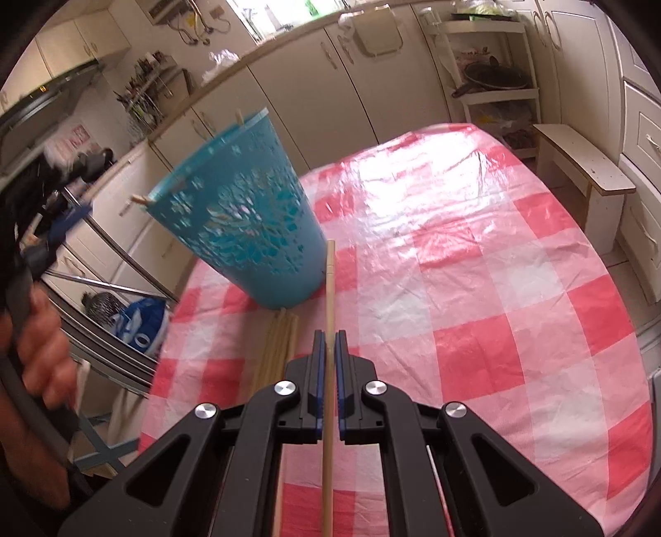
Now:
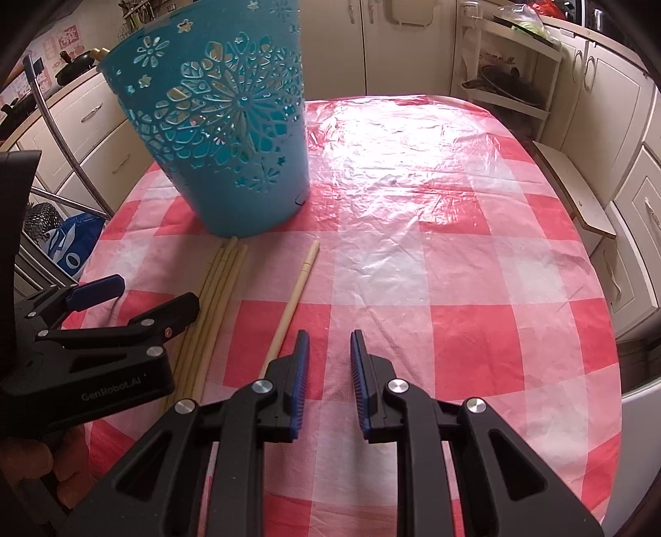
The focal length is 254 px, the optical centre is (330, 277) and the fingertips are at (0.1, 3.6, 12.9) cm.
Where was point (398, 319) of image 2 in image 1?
[408, 347]
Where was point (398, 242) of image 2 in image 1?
[405, 286]
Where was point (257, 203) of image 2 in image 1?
[292, 281]
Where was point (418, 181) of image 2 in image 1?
[416, 226]
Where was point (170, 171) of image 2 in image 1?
[222, 272]
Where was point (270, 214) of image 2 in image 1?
[304, 285]
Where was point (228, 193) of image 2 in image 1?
[268, 280]
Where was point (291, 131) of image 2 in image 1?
[300, 225]
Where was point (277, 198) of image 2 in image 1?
[306, 273]
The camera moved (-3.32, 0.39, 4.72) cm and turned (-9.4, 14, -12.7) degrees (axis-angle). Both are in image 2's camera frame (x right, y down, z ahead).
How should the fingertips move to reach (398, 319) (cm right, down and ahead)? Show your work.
Same point in image 1: (408, 347)
Lens distortion: small
Corrected for the turn = (408, 347) rotated by (9.4, -14, 12.7) degrees = (331, 310)
Parallax in x = 331 − 398 = -67 px
Pixels from centre = 331 − 330 = 1 px
Depth = (focal length × move right − pixels from centre × move ahead) ÷ parallax = (254 × (-3.32) − 1 × 4.72) ÷ (-67) = (-843.28 − 4.72) ÷ (-67) = -848 ÷ (-67) = 12.7 cm
Right of the camera = (x − centre x) × depth ÷ focal length = (398 − 330) × 12.7 ÷ 254 = 3.4 cm
Down from the camera = (y − centre y) × depth ÷ focal length = (319 − 277) × 12.7 ÷ 254 = 2.1 cm
Offset = (right, down, depth) − fingertips = (3.4, 2.1, 12.7) − (0.1, 3.6, 12.9) = (3.3, -1.5, -0.2) cm
Between the fingers? maybe
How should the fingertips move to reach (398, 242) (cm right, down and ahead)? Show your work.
Same point in image 1: (405, 286)
Lens distortion: small
Corrected for the turn = (405, 286) rotated by (9.4, -14, 12.7) degrees = (342, 254)
Parallax in x = 342 − 398 = -56 px
Pixels from centre = 342 − 330 = 12 px
Depth = (focal length × move right − pixels from centre × move ahead) ÷ parallax = (254 × (-3.32) − 12 × 4.72) ÷ (-56) = (-843.28 − 56.64) ÷ (-56) = -899.92 ÷ (-56) = 16.1 cm
Right of the camera = (x − centre x) × depth ÷ focal length = (398 − 330) × 16.1 ÷ 254 = 4.3 cm
Down from the camera = (y − centre y) × depth ÷ focal length = (242 − 277) × 16.1 ÷ 254 = -2.2 cm
Offset = (right, down, depth) − fingertips = (4.3, -2.2, 16.1) − (0.1, 3.6, 12.9) = (4.2, -5.8, 3.2) cm
Between the fingers? no
